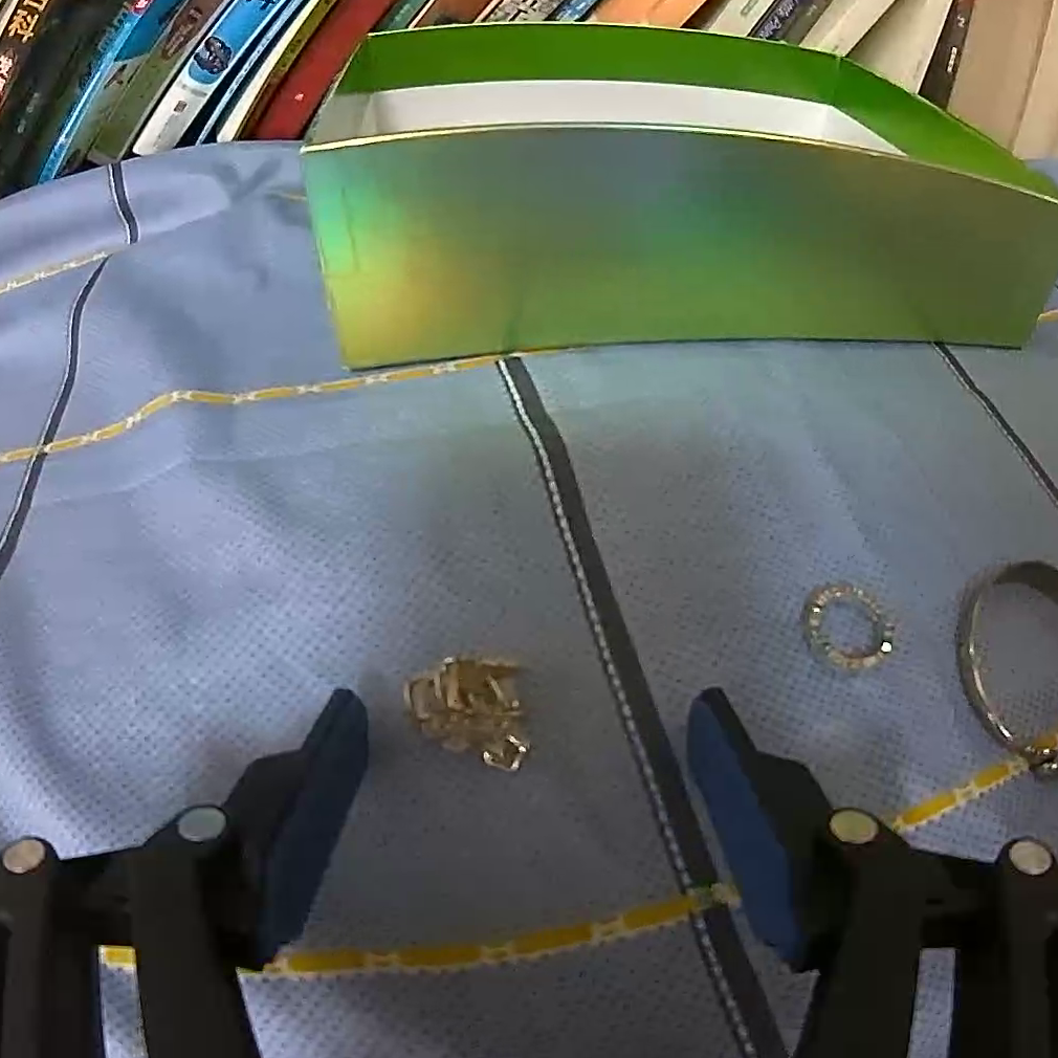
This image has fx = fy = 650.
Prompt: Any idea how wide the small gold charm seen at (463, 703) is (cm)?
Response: Maybe 2.3cm.

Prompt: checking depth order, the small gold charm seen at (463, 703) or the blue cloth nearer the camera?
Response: The small gold charm, by the look of it.

